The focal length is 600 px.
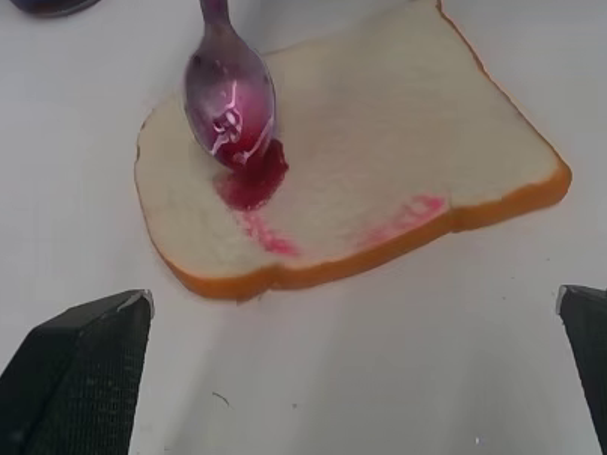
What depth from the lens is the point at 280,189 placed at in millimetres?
204

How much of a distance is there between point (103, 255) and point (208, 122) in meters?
0.06

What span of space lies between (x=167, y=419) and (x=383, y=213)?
0.09 m

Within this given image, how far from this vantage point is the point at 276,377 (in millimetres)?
175

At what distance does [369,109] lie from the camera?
22.2cm

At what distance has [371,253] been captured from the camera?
0.19 metres

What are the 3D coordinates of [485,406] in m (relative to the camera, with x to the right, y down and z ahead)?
(0.050, 0.049, 0.161)

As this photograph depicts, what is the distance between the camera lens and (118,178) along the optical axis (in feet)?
0.76

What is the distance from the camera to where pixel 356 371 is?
0.565ft

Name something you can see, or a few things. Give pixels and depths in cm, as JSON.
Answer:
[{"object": "bread", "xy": [354, 163], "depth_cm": 20.7}, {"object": "spoon", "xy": [222, 68], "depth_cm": 18.4}, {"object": "jam", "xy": [253, 178], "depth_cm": 20.4}]

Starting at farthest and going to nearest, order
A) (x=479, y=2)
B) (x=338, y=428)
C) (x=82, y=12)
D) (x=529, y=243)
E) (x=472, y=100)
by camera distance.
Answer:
(x=82, y=12) > (x=479, y=2) > (x=472, y=100) > (x=529, y=243) > (x=338, y=428)

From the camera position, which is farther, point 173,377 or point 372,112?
point 372,112

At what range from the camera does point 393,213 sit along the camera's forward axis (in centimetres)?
19.1

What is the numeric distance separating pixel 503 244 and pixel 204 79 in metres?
0.11

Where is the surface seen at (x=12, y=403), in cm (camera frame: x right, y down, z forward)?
(-3.2, 1.9, 6.4)

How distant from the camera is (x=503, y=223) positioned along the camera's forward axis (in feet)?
0.63

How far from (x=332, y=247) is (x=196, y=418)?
65mm

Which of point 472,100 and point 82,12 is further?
point 82,12
